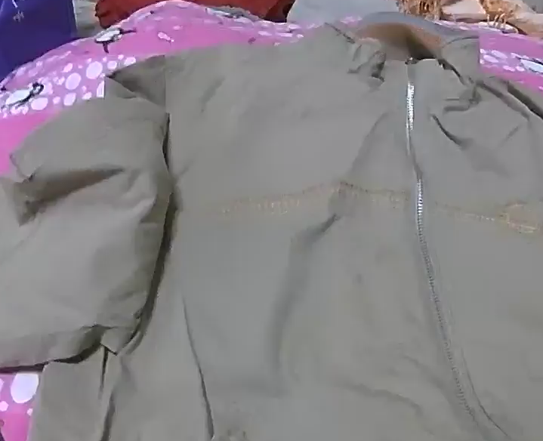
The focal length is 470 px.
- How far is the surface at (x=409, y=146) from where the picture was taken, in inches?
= 13.2
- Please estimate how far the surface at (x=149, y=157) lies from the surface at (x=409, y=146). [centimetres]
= 18.5
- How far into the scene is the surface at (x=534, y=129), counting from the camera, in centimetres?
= 34.5
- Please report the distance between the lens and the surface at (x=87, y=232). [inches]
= 10.4
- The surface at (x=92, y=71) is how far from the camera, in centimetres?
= 41.2
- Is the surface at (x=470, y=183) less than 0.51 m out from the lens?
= Yes
